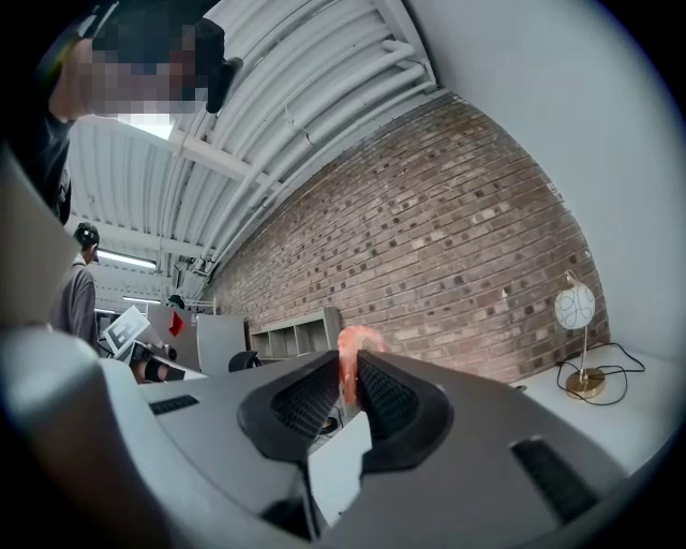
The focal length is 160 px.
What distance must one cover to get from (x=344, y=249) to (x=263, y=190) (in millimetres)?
1075

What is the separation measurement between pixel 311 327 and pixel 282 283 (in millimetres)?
526

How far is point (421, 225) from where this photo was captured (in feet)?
2.56

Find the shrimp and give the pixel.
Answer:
(357, 345)

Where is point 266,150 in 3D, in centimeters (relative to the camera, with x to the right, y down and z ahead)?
(-66.2, -100.3, 107.2)

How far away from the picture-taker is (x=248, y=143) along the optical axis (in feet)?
3.88

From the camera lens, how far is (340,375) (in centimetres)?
10.2

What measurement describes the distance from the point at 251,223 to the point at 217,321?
3.939 ft

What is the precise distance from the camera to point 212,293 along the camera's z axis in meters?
2.88

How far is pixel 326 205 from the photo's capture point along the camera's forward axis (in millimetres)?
1212

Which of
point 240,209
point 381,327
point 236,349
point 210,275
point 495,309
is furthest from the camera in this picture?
point 210,275

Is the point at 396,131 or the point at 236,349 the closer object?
the point at 396,131

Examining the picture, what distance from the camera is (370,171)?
40.38 inches

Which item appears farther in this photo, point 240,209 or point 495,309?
point 240,209

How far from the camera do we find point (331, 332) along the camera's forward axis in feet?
2.81

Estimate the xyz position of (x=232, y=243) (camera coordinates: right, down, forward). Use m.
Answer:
(-1.567, -0.383, 1.932)

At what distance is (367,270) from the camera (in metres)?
0.92

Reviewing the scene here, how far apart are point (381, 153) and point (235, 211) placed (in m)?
1.80
